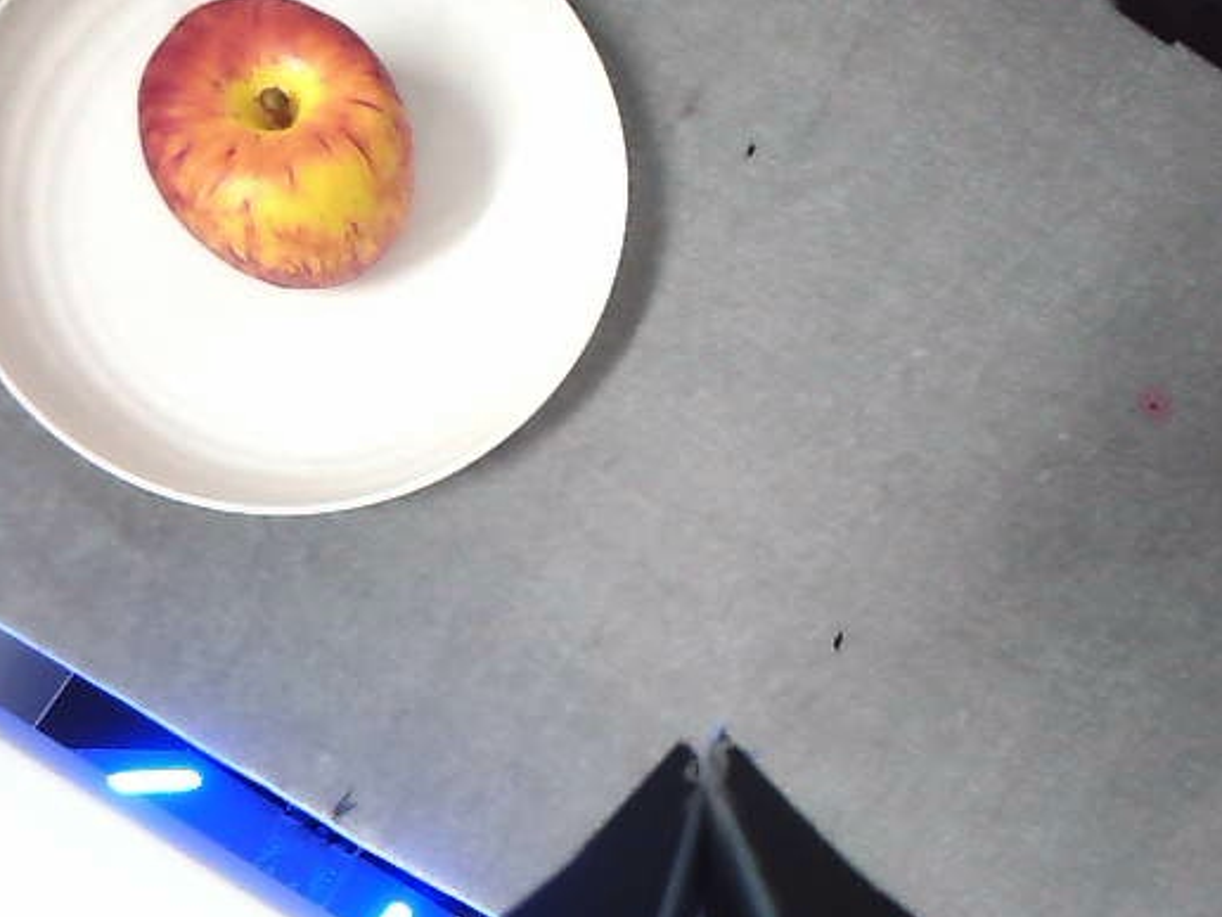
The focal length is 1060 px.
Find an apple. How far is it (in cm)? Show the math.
Pixel: (275, 124)
Edges: (189, 229), (368, 50)
Apparent size = √((368 − 189)² + (229 − 50)²) = 253 px
True size ≈ 6.9 cm
Depth = focal length × true size ÷ apparent size = 1060 × 6.9 ÷ 253 = 28.9 cm
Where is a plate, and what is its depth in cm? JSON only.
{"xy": [233, 392], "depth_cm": 33.6}
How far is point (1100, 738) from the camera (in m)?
0.35
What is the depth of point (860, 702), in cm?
34.6
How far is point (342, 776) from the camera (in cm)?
33.3
